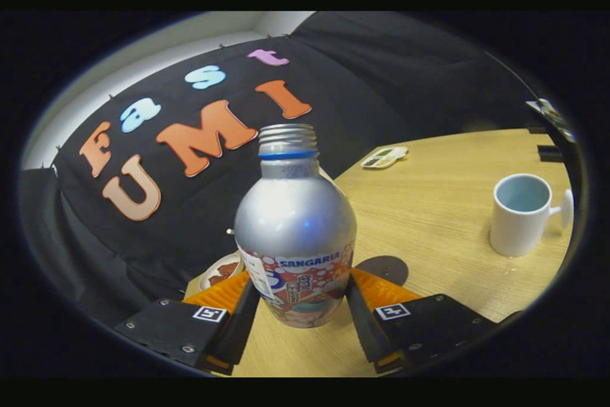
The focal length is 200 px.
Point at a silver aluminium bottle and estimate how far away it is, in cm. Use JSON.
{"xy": [294, 220], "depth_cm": 8.2}
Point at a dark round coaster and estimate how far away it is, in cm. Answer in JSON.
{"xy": [387, 267], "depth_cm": 20.7}
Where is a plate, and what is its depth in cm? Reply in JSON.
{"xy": [233, 258], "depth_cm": 50.5}
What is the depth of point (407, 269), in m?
0.18
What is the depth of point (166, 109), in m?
0.51
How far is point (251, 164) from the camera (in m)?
0.63
